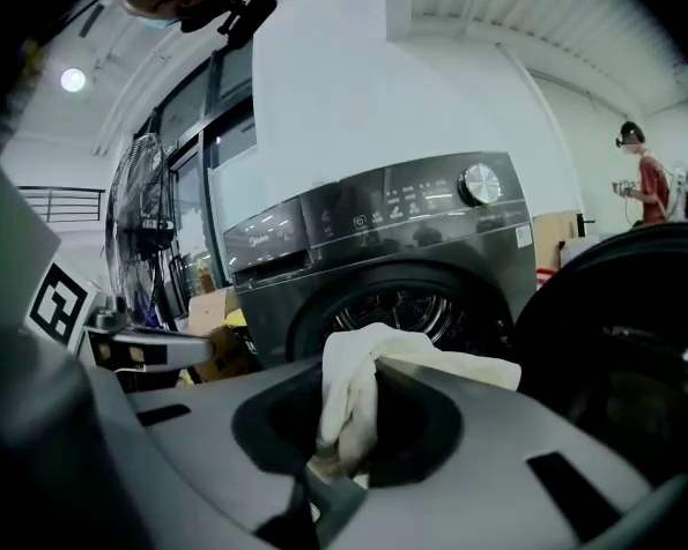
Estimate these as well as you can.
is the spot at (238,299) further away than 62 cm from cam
No

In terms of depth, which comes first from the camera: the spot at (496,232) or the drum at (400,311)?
The spot at (496,232)

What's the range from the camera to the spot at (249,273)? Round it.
About 32 cm

